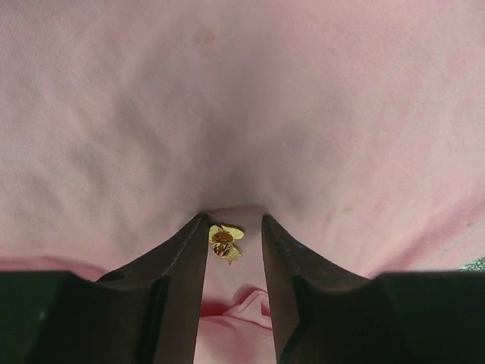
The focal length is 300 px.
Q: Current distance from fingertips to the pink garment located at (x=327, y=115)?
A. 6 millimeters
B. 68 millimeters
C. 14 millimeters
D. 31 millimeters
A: B
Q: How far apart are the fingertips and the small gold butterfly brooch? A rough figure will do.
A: 10 millimeters
